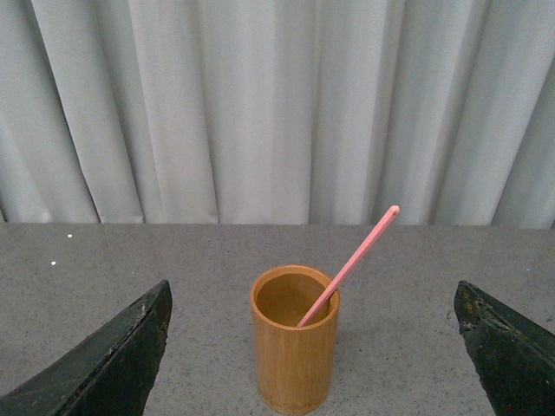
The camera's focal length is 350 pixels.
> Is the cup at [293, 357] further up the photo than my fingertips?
No.
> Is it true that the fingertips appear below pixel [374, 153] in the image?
Yes.
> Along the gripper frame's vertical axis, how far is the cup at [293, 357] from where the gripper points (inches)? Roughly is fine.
Down 7 inches.
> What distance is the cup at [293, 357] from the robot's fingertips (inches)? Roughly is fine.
Approximately 9 inches.
